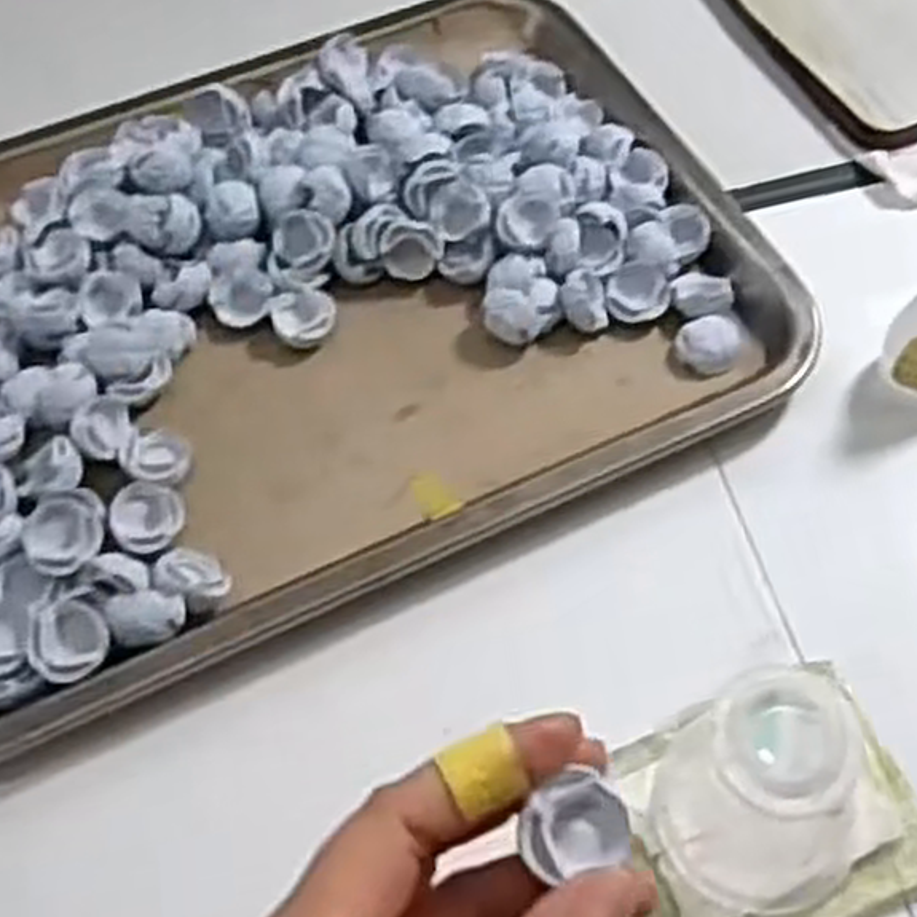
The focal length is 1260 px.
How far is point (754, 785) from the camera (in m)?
0.33
